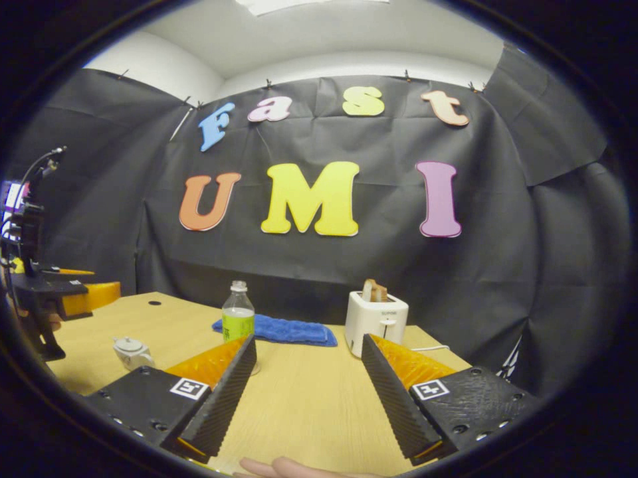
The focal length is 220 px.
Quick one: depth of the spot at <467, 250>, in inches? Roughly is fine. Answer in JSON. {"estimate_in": 23}
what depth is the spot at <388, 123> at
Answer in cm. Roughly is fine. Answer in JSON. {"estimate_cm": 78}
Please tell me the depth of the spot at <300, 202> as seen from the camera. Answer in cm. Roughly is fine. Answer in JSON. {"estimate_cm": 78}
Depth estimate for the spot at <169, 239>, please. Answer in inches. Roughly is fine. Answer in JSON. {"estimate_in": 36}
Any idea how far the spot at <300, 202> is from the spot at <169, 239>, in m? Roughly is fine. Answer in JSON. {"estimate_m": 0.72}
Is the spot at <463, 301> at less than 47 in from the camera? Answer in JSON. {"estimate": true}
